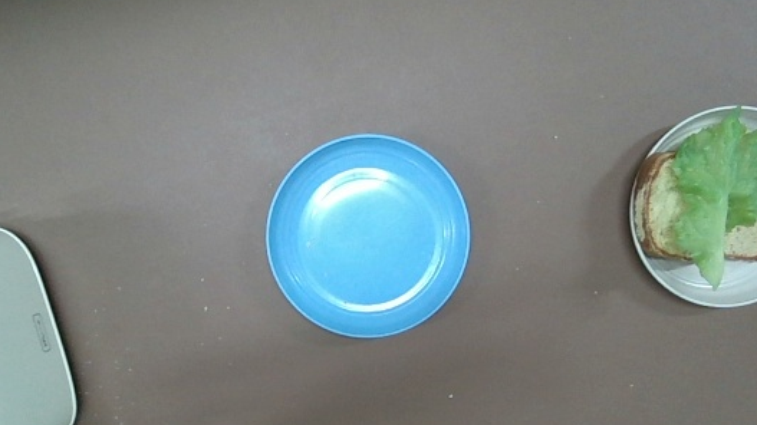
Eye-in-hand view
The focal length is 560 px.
Could you tell me the width of the blue plate at column 367, row 224? I need it in centimetres.
=> Something like 19.8 cm.
Please tell me the depth of the blue plate at column 367, row 224 as seen from the camera. I need it in centimetres.
=> It's roughly 55.5 cm from the lens.
Compute the depth of the bread slice at column 657, row 201 in camera coordinates. I need it in centimetres.
=> That's 51.8 cm.
